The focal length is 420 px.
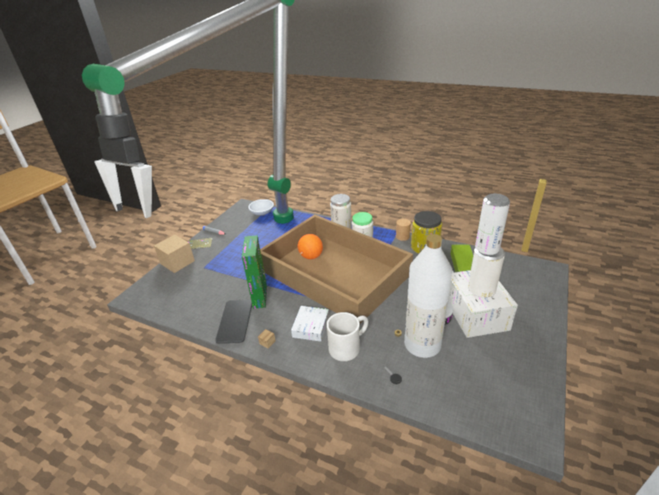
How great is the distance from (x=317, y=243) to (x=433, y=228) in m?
0.353

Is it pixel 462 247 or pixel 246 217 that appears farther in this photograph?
pixel 246 217

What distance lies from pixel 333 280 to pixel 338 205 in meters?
0.251

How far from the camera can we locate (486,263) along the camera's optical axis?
0.952 meters

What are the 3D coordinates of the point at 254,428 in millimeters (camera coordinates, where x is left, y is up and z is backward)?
(274, -657, -1513)

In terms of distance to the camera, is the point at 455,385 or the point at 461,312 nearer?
the point at 455,385

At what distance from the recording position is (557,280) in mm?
1180

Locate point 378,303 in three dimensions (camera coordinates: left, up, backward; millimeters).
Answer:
(-132, -150, -1125)

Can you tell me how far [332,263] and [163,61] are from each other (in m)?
0.703

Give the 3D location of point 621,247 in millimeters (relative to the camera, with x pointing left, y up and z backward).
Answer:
(-1587, 2, -2262)

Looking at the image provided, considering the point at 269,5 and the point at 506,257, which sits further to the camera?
the point at 506,257

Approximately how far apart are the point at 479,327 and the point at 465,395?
18.5cm

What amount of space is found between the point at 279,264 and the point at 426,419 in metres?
0.569

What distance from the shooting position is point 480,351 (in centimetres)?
98.9

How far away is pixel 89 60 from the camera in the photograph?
2325mm

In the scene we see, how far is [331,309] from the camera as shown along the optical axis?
3.700 ft

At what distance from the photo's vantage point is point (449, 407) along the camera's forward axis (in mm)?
876

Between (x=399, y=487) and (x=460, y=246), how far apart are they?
786 mm

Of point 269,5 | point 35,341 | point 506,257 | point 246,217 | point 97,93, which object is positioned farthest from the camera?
point 35,341

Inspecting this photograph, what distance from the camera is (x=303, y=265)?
129.4 centimetres

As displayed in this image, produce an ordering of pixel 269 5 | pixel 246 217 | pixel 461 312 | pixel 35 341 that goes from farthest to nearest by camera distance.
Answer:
pixel 35 341 > pixel 246 217 > pixel 269 5 > pixel 461 312

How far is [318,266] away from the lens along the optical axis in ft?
4.211

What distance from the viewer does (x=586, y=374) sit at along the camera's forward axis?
1620mm
